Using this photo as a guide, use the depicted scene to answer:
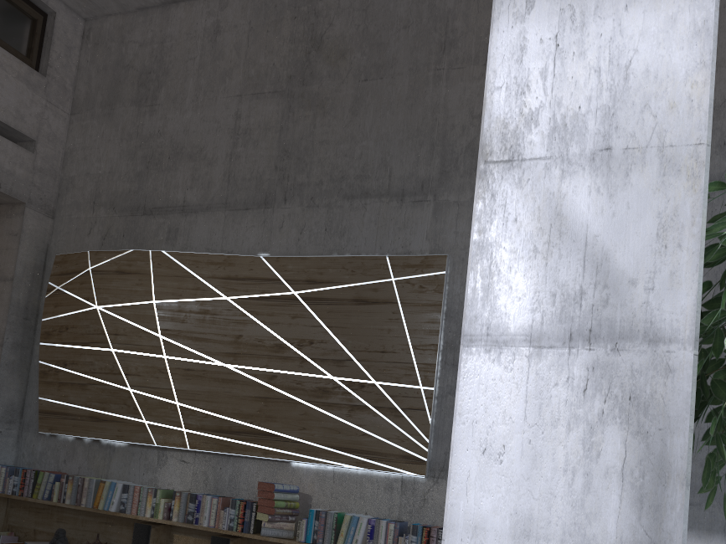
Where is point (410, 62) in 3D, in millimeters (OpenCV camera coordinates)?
(345, -1508, 5676)

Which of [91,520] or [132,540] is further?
[91,520]

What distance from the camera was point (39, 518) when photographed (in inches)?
229

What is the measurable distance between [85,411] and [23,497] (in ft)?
2.73

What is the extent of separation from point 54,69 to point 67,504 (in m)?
3.82

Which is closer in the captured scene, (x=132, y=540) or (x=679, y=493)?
(x=679, y=493)

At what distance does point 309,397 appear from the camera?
5.16 m

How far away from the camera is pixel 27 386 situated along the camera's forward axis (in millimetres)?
6258

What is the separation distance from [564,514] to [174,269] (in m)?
4.86

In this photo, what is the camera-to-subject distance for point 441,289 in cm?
506

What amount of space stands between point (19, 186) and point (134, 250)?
1.32m

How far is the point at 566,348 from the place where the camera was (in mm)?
1315

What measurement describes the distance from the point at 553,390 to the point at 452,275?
3.80 meters

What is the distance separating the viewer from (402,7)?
5835mm

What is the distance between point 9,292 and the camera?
6.18 m

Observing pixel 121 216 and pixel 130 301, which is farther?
pixel 121 216

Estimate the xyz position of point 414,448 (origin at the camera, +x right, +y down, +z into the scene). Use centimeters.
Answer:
(35, 117, 481)

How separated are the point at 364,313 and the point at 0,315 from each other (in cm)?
322

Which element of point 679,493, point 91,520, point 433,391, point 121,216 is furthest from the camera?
point 121,216

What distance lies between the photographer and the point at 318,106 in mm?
5882

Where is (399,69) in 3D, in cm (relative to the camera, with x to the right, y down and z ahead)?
(27, -146, 569)

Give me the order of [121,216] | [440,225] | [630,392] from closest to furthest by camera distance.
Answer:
[630,392] < [440,225] < [121,216]

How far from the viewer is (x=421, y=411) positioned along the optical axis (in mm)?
4861
